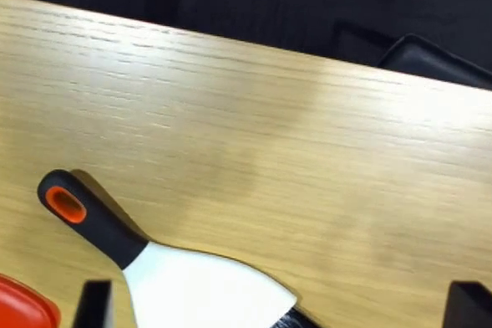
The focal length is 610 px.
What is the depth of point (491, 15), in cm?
114.1
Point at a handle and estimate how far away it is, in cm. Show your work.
Pixel: (66, 197)
Opposite edges: (43, 177), (137, 256)
Apparent size = √((137 − 43)² + (256 − 177)²) = 123 px
Physical size ≈ 10.4 cm
Depth = focal length × physical size ÷ apparent size = 610 × 10.4 ÷ 123 = 51.6 cm
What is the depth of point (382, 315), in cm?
52.3
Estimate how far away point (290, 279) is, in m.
0.530
